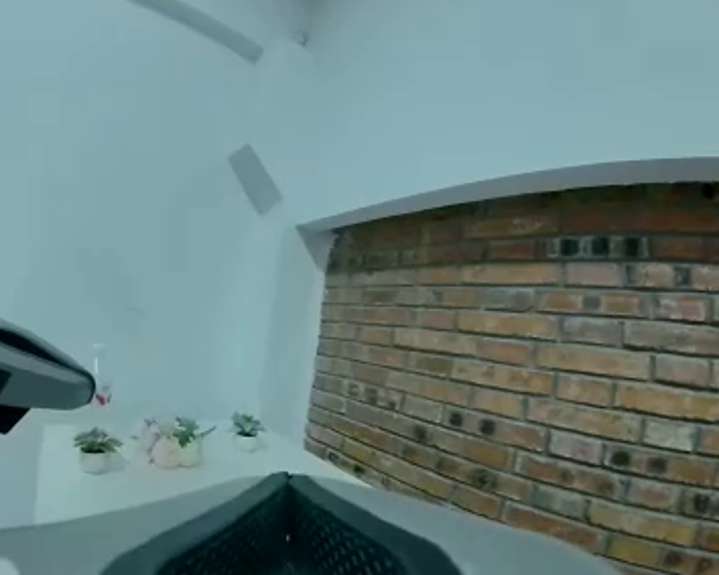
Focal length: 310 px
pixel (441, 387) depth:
73.9 centimetres
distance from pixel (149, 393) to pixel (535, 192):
109.0 centimetres
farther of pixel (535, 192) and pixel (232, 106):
pixel (232, 106)
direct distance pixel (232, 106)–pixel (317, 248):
59.6 centimetres
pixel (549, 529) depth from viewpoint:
50.3 centimetres
